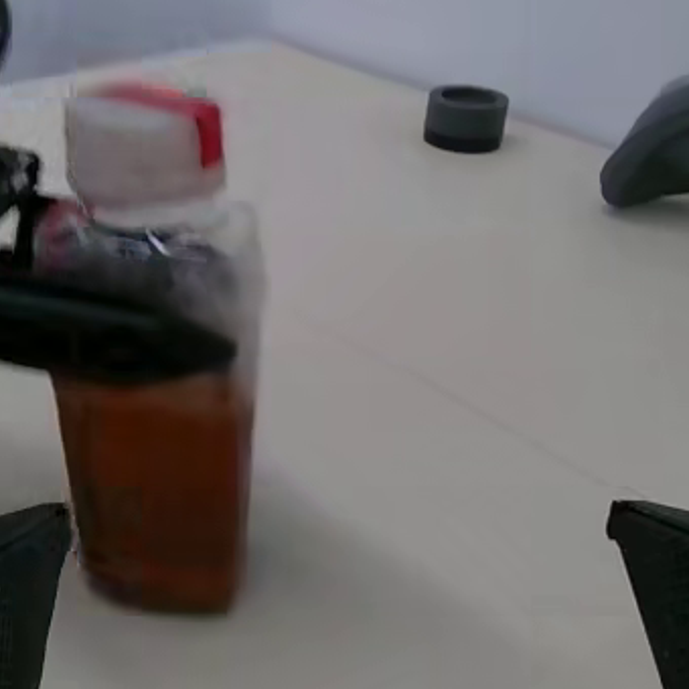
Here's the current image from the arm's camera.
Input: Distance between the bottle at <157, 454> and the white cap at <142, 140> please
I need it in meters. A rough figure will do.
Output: They're about 0.09m apart.
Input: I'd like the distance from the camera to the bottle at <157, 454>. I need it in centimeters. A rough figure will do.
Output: About 23cm from the camera.
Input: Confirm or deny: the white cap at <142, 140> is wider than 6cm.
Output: No
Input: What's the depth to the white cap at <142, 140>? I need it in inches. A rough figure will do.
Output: It's about 7in away.
